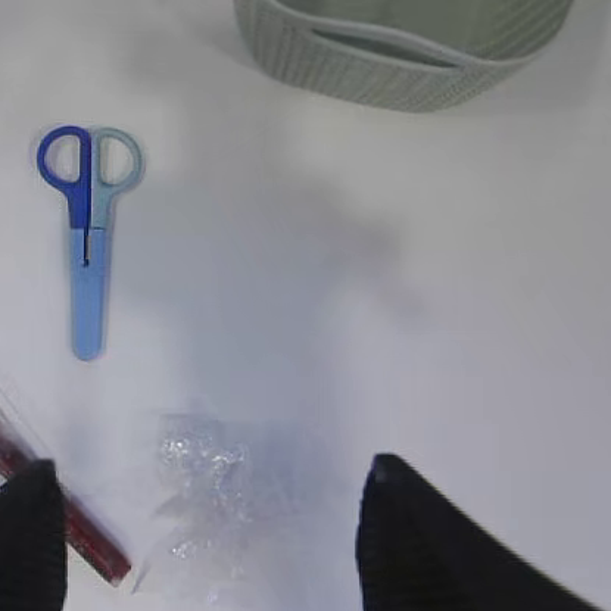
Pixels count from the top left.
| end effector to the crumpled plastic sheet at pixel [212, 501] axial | 19.7 centimeters. |
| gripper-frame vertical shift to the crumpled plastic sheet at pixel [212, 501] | 16.0 centimeters down. |
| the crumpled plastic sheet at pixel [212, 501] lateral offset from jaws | 0.5 centimeters to the right. |
